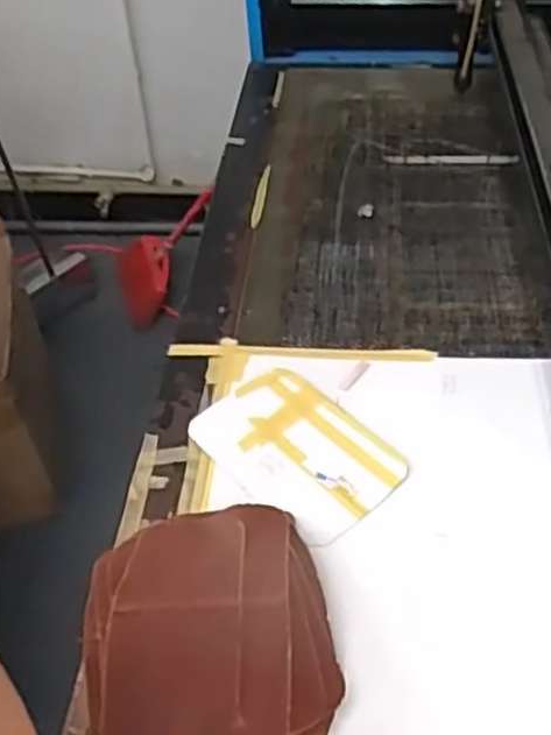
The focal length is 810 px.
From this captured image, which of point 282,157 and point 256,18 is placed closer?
point 282,157

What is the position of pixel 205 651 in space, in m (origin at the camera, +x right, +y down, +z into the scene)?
(-0.048, 0.200, 0.585)

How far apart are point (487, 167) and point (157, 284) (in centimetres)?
104.4

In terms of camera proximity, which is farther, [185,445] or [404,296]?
[404,296]

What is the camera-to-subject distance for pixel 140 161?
6.676 feet

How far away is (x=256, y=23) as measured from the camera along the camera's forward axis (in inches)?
51.70

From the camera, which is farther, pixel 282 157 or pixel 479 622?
pixel 282 157

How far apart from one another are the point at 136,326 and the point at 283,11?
82.9cm

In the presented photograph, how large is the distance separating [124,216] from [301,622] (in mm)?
1676

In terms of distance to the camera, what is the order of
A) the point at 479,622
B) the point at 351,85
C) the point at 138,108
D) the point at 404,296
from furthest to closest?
1. the point at 138,108
2. the point at 351,85
3. the point at 404,296
4. the point at 479,622

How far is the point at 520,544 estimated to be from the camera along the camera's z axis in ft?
2.227

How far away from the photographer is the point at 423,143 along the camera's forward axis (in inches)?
44.78

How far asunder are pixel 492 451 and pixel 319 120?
2.316 ft

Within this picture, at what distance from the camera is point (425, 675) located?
62.4 cm

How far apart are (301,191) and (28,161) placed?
119.8cm

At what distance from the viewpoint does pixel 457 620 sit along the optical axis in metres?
0.648

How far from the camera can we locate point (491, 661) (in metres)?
0.627

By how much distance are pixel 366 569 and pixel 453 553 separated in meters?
0.076

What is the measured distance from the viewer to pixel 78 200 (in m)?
2.085

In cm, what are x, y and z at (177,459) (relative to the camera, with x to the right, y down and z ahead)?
(-9.1, 8.6, 77.4)

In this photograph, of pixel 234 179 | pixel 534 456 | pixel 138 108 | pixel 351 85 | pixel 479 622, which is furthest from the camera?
pixel 138 108

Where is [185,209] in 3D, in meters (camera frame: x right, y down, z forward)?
(-0.228, -0.408, 2.073)

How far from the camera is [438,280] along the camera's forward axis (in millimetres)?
937
